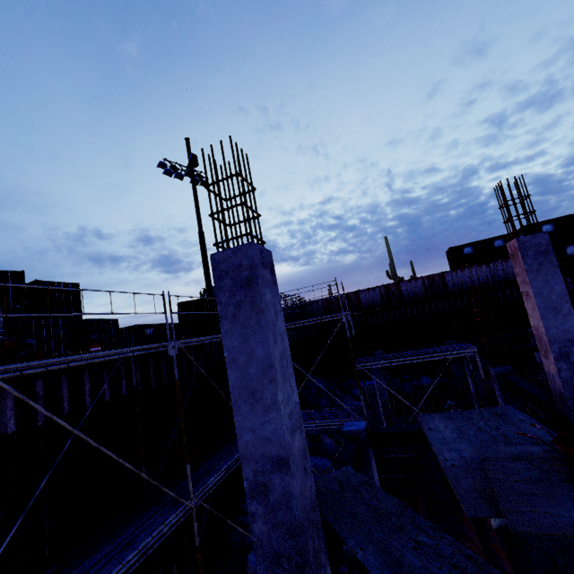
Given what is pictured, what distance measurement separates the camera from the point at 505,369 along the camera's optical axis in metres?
10.7

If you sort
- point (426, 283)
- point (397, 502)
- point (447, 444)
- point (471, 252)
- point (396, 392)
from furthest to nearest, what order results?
1. point (471, 252)
2. point (426, 283)
3. point (396, 392)
4. point (447, 444)
5. point (397, 502)

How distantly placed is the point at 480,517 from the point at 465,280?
2644 cm

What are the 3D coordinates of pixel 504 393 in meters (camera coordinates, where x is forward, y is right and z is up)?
(10.65, 8.07, -3.94)

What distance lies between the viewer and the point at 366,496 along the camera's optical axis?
4918mm

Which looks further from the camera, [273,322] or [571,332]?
[571,332]

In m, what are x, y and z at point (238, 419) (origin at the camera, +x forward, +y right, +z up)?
(3.31, -0.56, -1.53)

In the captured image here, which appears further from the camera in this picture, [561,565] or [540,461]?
[561,565]

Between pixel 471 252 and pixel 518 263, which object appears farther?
pixel 471 252

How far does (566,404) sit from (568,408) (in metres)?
0.07

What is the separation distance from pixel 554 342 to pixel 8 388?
33.8 feet

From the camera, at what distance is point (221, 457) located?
31.1 feet

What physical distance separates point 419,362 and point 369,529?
45.5ft

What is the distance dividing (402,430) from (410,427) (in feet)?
0.82

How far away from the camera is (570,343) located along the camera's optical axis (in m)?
6.22

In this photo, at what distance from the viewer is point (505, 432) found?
620cm

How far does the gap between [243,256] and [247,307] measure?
0.60 metres

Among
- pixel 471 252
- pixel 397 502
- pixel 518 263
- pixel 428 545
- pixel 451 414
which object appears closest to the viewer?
pixel 428 545

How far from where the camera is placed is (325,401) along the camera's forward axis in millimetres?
19984

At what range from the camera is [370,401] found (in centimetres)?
1221

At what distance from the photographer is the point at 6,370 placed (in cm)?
555

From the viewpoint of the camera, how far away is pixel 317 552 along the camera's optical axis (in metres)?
3.18

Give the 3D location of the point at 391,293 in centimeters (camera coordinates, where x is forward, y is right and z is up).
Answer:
(2836, 1032, -66)
